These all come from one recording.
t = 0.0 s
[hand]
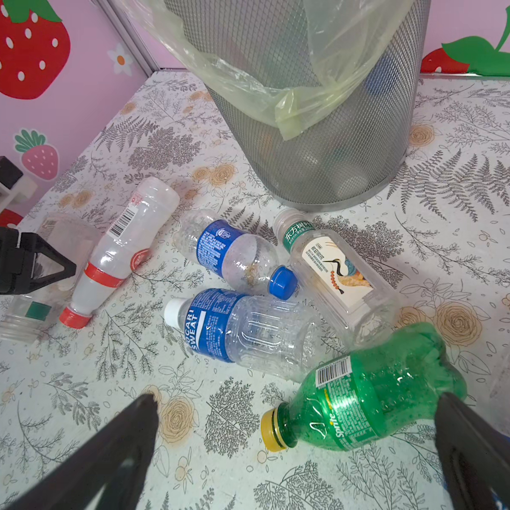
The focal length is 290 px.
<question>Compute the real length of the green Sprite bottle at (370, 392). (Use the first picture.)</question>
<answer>Maybe 145 mm.</answer>
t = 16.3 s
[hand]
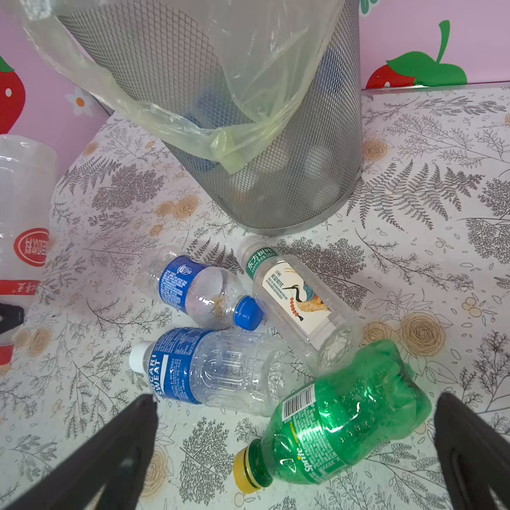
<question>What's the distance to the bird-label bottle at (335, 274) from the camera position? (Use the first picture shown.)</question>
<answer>Estimated at 249 mm.</answer>
